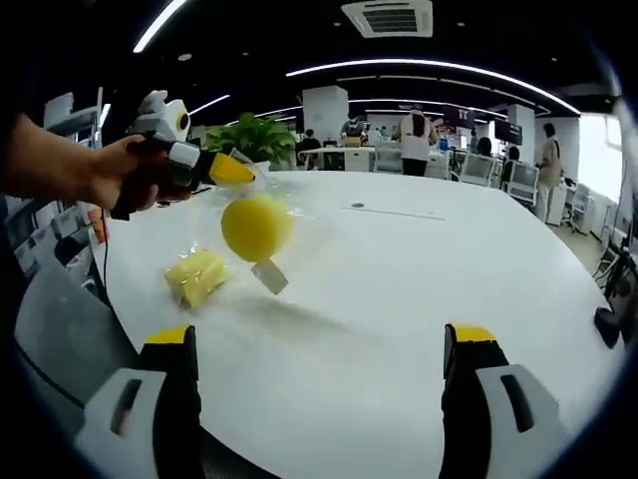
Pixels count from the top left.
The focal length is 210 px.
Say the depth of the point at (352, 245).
Close to 39.5cm.
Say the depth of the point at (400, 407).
Close to 12.9cm.
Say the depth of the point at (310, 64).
Close to 323.6cm.
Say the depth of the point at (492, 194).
Close to 71.4cm.
